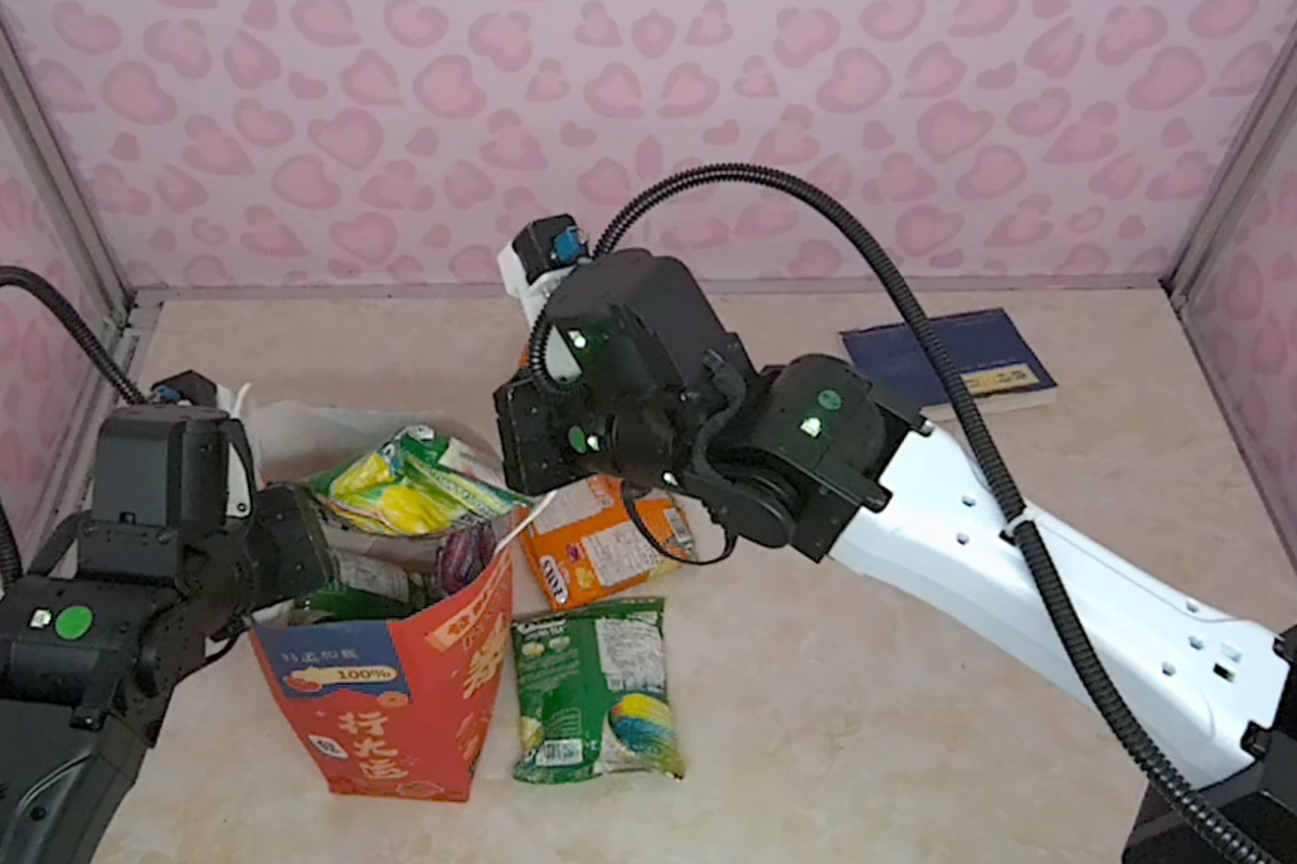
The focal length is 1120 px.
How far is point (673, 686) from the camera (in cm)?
93.5
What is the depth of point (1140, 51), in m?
1.054
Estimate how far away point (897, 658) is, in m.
0.955
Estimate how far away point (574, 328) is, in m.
0.514
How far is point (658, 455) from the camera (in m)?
0.544
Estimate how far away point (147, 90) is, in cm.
106.6
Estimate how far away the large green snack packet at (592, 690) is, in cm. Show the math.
Edge pixels: (587, 605), (597, 775)
True span ~ 14.0 cm
Apparent span = sqrt((597 - 587)**2 + (775 - 605)**2) = 170 px
Distance = focal length * true span / apparent span = 1120 * 14.0 / 170 = 92.2 cm
